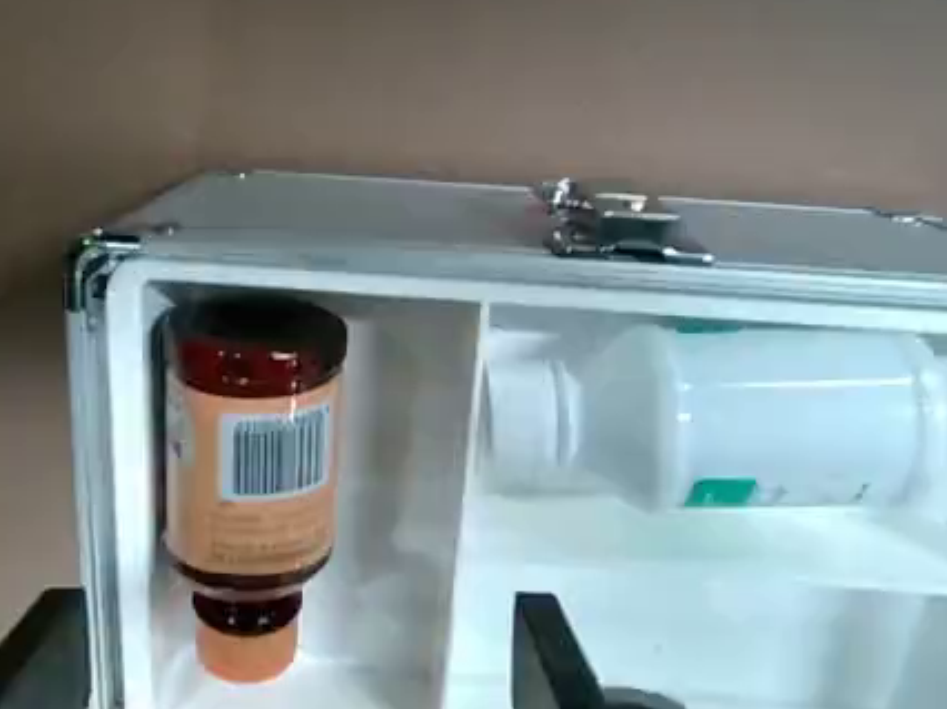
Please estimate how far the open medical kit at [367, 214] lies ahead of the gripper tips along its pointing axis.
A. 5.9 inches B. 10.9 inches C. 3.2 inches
C.

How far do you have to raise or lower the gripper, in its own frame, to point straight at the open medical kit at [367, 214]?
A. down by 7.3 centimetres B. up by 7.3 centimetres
B.

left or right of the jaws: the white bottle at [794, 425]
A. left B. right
B.

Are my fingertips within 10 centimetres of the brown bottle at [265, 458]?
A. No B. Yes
B.

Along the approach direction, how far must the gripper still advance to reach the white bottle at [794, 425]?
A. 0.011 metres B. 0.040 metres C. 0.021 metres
B.

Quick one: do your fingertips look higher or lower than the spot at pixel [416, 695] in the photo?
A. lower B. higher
B.

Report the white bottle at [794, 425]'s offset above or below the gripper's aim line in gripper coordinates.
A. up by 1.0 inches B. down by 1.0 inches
A.

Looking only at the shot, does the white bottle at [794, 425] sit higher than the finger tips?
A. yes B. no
A.

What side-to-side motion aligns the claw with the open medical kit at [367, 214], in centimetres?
right by 1.1 centimetres

